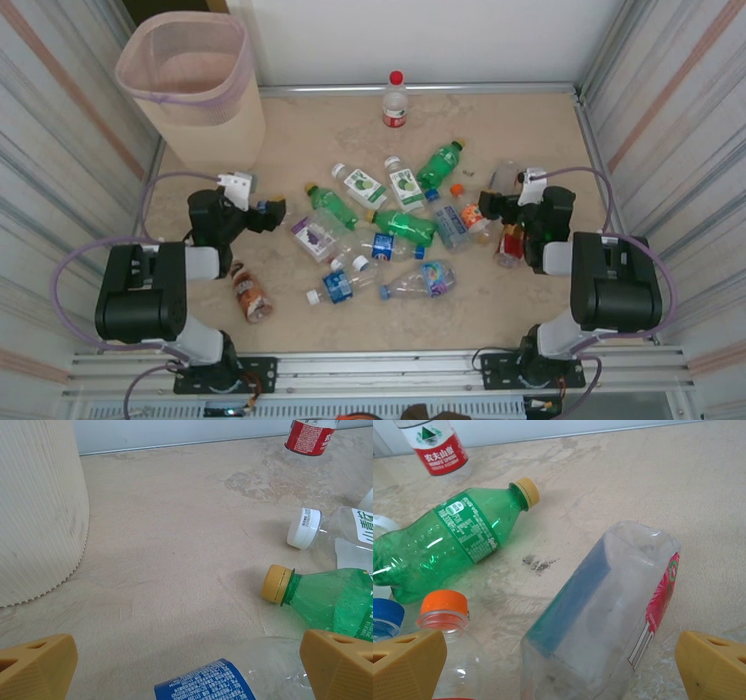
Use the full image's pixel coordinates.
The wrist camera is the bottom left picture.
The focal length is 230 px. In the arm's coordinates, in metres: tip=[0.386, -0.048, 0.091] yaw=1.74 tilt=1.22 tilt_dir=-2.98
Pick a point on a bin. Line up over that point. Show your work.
Bin: pixel (35, 507)
Where the gripper would land: (183, 669)
Gap right in the picture ≈ -0.097 m
Gap up in the picture ≈ 0.081 m
Picture right, in the arm's axes = (cos(yaw), sin(yaw)) = (cos(1.74), sin(1.74)) = (-0.168, 0.986)
Picture up, in the arm's axes = (-sin(yaw), cos(yaw)) = (-0.986, -0.168)
Move = gap right * picture right + gap up * picture up = -0.097 * (-0.168, 0.986) + 0.081 * (-0.986, -0.168) = (-0.064, -0.109) m
Target = tip + move = (0.386, -0.048) + (-0.064, -0.109) = (0.322, -0.157) m
Distance to move = sqrt((-0.064)^2 + (-0.109)^2) = 0.126 m
Already lined up (within 0.02 m)? 0.126 >= 0.02, so no
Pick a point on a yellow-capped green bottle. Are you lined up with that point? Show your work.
Yellow-capped green bottle: pixel (332, 598)
Where the gripper would land: (183, 669)
Gap right in the picture ≈ 0.101 m
Gap up in the picture ≈ 0.048 m
Picture right, in the arm's axes = (cos(yaw), sin(yaw)) = (cos(1.74), sin(1.74)) = (-0.168, 0.986)
Picture up, in the arm's axes = (-sin(yaw), cos(yaw)) = (-0.986, -0.168)
Move = gap right * picture right + gap up * picture up = 0.101 * (-0.168, 0.986) + 0.048 * (-0.986, -0.168) = (-0.064, 0.092) m
Target = tip + move = (0.386, -0.048) + (-0.064, 0.092) = (0.322, 0.044) m
Distance to move = sqrt((-0.064)^2 + 0.092^2) = 0.112 m
Lined up (within 0.02 m)? 0.112 >= 0.02, so no
